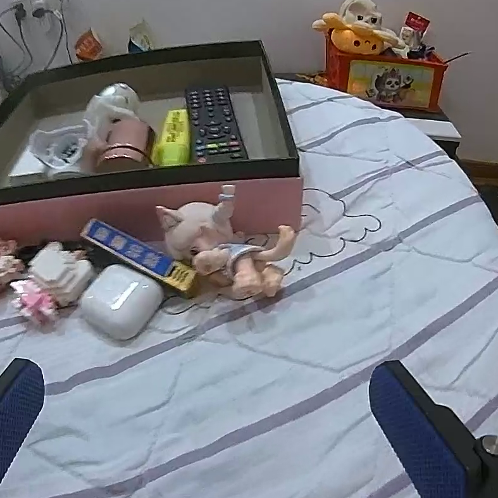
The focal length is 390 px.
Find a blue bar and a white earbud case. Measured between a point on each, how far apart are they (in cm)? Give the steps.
Blue bar: at (139, 257), depth ≈ 23.2 cm
White earbud case: at (120, 301), depth ≈ 21.8 cm
Gap across the image ≈ 2.7 cm
Depth gap = 23.2 − 21.8 = 1.4 cm
Straight-line distance = √(gap across the image² + depth gap²) = √(2.7² + 1.4²) = 3.0 cm
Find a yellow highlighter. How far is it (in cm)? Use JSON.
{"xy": [174, 136], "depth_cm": 32.4}
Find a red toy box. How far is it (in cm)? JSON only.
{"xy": [386, 73], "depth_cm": 87.6}
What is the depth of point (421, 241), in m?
0.238
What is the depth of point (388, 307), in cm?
20.9
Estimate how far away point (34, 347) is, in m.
0.220
